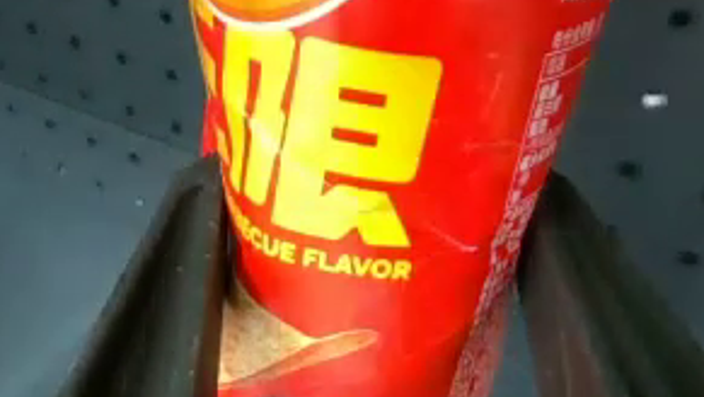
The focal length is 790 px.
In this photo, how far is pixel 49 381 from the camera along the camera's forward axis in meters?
0.295

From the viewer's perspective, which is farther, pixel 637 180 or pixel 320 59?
pixel 637 180

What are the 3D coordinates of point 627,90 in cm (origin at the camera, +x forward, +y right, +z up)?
(21.2, 7.3, 2.9)

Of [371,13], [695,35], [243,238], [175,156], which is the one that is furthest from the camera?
[175,156]

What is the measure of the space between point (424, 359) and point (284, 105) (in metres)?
0.044

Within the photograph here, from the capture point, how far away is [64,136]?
0.346 meters

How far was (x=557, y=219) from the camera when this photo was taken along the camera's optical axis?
115mm

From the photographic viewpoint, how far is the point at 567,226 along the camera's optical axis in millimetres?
114

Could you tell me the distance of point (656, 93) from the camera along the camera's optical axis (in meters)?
0.211

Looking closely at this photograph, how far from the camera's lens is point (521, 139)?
0.099 m

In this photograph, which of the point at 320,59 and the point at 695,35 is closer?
the point at 320,59

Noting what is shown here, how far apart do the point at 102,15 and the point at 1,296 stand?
0.129 m

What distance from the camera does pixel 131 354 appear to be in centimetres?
8.9

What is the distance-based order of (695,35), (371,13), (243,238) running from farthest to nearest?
(695,35), (243,238), (371,13)

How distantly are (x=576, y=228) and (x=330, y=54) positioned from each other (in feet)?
0.155

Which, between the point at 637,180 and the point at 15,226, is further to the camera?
the point at 15,226

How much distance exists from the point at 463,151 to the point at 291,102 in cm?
2.1

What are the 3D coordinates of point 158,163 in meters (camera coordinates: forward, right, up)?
(0.327, -0.082, 0.015)

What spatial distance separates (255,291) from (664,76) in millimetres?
141

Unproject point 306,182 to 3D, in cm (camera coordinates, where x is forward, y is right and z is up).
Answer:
(9.8, -0.6, 0.2)

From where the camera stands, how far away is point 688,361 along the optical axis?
0.296 ft

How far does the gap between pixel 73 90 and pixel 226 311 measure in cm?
23.9

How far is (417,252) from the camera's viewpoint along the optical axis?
10.3 centimetres
